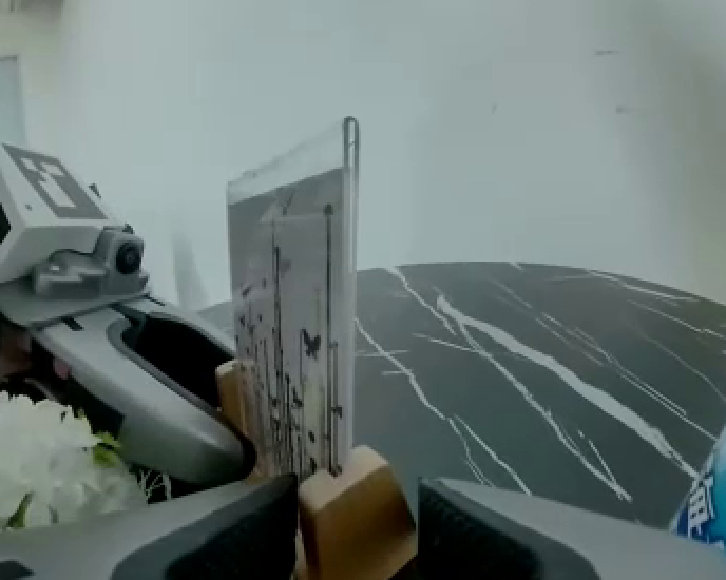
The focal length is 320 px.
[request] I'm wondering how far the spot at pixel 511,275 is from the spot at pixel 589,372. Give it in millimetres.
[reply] approx. 239 millimetres
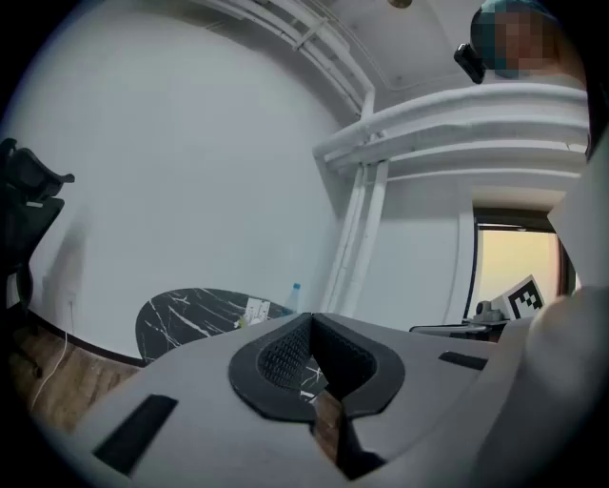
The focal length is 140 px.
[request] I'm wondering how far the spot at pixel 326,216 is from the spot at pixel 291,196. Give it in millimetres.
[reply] approx. 415 millimetres
